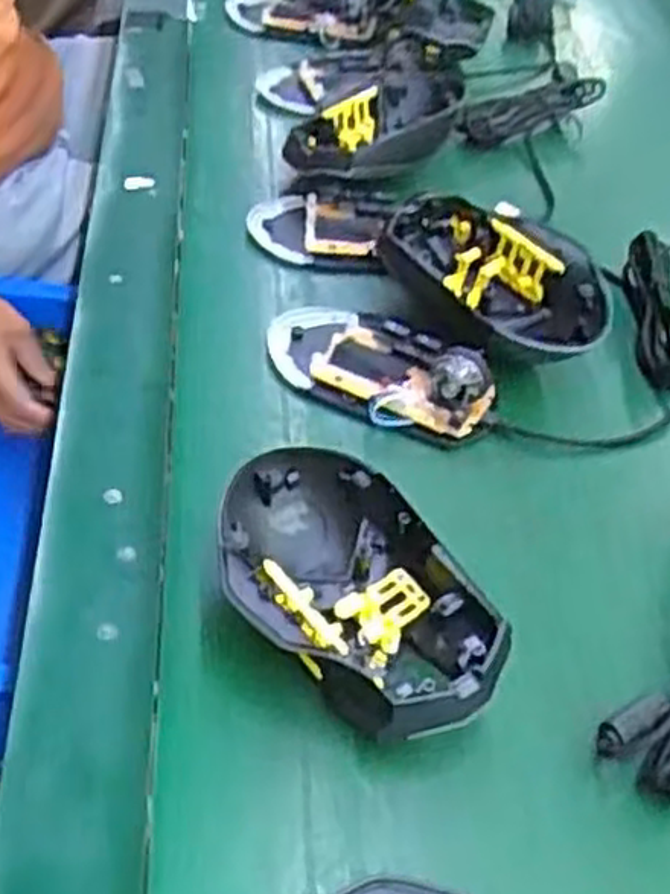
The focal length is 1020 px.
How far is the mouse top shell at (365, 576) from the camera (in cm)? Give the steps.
Opposite edges: (236, 471), (475, 714)
Physical size ≈ 12.6 cm
Apparent size = √((475 - 236)² + (714 - 471)²) = 341 px
Depth = focal length · physical size / apparent size = 1020 · 12.6 / 341 = 37.7 cm
